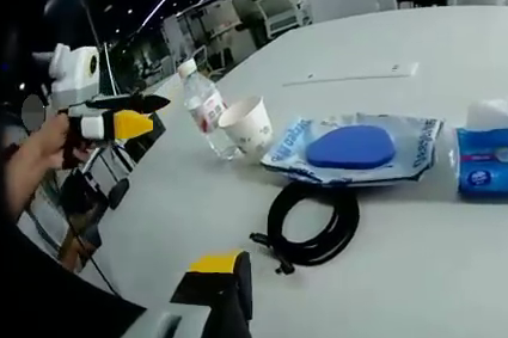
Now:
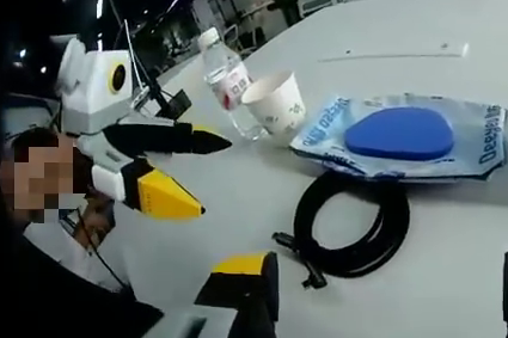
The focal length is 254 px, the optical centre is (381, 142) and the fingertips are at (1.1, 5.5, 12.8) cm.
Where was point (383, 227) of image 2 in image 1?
[338, 223]
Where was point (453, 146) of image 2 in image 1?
[394, 155]
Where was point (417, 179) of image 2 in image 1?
[362, 183]
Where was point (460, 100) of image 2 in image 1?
[403, 116]
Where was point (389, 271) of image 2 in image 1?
[344, 259]
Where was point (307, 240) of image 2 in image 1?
[278, 237]
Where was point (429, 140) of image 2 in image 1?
[374, 151]
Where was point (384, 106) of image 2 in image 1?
[338, 126]
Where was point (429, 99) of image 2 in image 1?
[377, 117]
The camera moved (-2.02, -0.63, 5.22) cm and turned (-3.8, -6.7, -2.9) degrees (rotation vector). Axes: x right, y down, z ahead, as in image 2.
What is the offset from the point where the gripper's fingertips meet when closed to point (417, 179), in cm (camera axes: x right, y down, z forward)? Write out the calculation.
Same point in image 1: (362, 183)
Lens distortion: small
With the camera's turn undone = (362, 183) rotated by (3.8, 6.7, 2.9) degrees = (390, 166)
Parallax in x = 390 - 417 = -27 px
Pixels from centre = 390 - 381 = 9 px
Depth = (focal length * move right - pixels from centre * move ahead) / parallax = (254 * (-2.02) - 9 * 5.22) / (-27) = (-513.08 - 46.98) / (-27) = -560.06 / (-27) = 20.7 cm
Right of the camera = (x - centre x) * depth / focal length = (417 - 381) * 20.7 / 254 = 2.9 cm
Down from the camera = (y - centre y) * depth / focal length = (179 - 142) * 20.7 / 254 = 3.0 cm
From the fingertips = (right, down, depth) - fingertips = (2.9, 3.0, 20.7) - (1.1, 5.5, 12.8) = (1.8, -2.5, 7.9) cm
Between the fingers? no
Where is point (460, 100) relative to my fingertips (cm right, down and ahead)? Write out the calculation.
Same point in image 1: (403, 116)
Lens distortion: too large to triangulate
Estimated depth ≈ 29.1 cm
Right of the camera ≈ 9.5 cm
Down from the camera ≈ -5.1 cm
From the fingertips = (right, down, depth) - fingertips = (9.5, -5.1, 29.1) - (1.1, 5.5, 12.8) = (8.4, -10.6, 16.3) cm
Between the fingers? no
